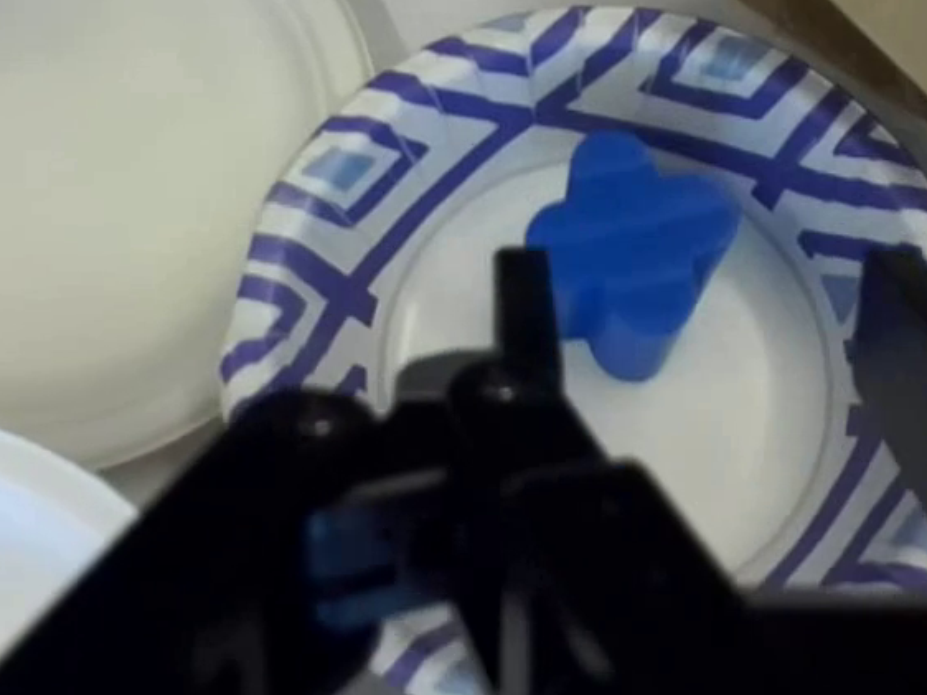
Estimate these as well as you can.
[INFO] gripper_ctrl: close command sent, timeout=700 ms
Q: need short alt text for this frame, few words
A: Gripper over blue object on patterned plate
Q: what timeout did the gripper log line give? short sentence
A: The timeout was 700 ms.
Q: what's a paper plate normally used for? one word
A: Eating
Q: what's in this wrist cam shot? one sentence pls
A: A black gripper is reaching over a patterned paper plate or bowl with a lobed blue object in it, and there are plain whitish dishes off to the left.
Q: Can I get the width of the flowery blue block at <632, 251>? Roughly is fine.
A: About 0.04 m.
